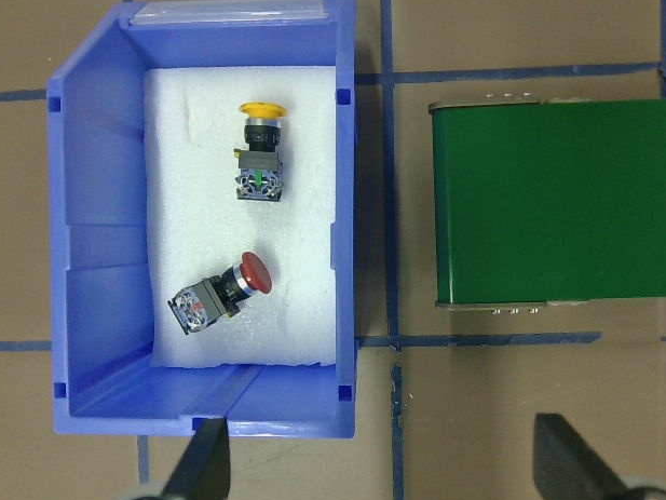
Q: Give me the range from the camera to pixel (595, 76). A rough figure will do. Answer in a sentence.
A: In this image, the depth of pixel (595, 76) is roughly 439 mm.
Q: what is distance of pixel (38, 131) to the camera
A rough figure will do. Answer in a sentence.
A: The camera sees pixel (38, 131) at a depth of 473 mm.
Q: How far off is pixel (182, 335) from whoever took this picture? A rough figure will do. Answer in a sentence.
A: The z-distance from the camera to pixel (182, 335) is 437 mm.
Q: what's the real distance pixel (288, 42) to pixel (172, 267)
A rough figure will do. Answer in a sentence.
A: A straight line from pixel (288, 42) to pixel (172, 267) would be 213 mm long.
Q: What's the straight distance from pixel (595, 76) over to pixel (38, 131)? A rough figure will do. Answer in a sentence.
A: Taking depth into account, pixel (595, 76) and pixel (38, 131) are 513 mm apart.
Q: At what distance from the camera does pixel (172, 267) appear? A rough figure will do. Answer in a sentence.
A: The distance between the camera and pixel (172, 267) comes out to 437 mm.
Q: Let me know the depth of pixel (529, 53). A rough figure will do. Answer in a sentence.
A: Looking through the camera, pixel (529, 53) is about 442 mm away.
